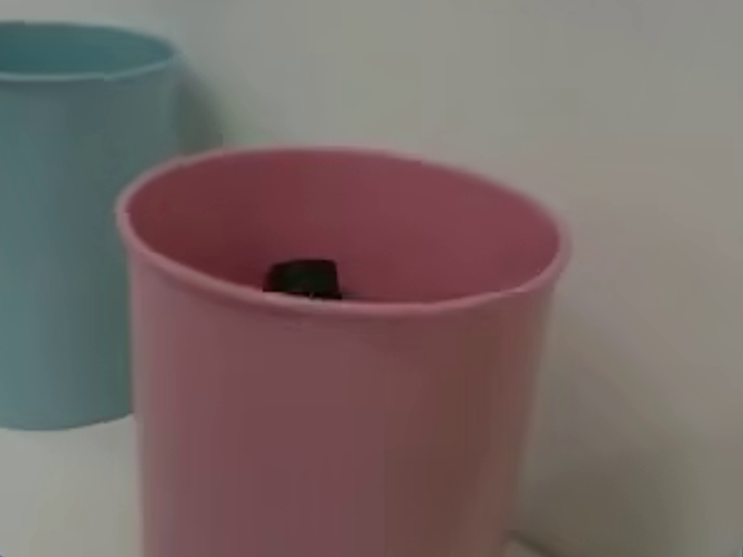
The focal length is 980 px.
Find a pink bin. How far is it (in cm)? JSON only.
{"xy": [325, 535], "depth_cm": 33.1}
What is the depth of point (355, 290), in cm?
44.4
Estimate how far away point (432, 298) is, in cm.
43.0
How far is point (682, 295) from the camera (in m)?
0.448
